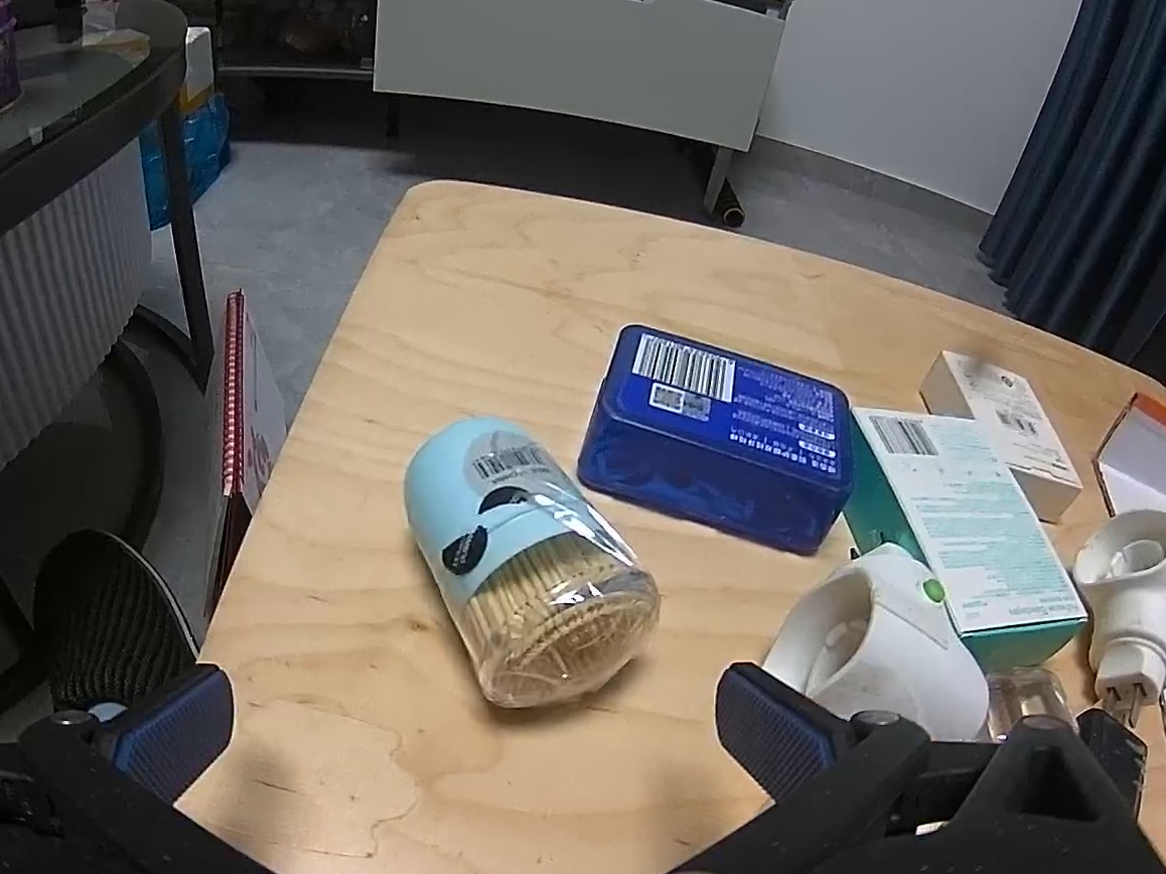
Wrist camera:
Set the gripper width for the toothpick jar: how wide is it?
4.6 centimeters

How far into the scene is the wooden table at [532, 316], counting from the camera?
32.3 centimeters

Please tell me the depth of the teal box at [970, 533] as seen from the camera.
21.9 centimeters

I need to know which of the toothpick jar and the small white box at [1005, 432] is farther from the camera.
the small white box

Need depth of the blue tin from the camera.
23.2 centimeters

